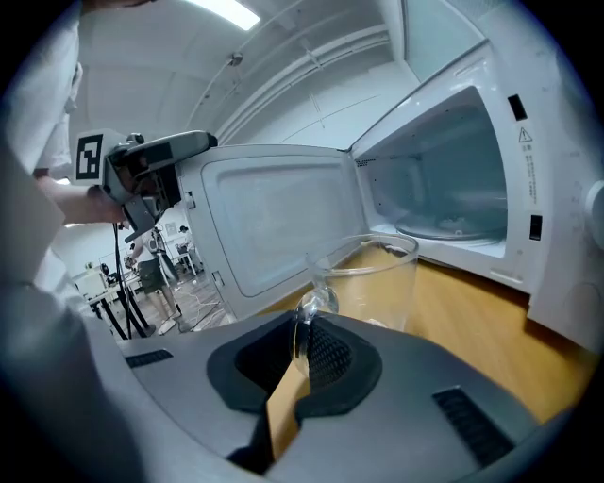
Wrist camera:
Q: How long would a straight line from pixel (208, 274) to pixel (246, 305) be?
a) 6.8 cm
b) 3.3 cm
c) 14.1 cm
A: a
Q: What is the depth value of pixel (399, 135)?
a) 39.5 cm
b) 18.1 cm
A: b
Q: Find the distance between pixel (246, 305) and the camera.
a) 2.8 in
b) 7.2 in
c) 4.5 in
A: b
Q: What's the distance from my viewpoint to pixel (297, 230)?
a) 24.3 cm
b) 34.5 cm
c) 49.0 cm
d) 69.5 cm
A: a
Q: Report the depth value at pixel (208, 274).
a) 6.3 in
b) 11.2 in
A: a
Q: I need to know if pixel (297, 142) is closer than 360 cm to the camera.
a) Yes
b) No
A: a
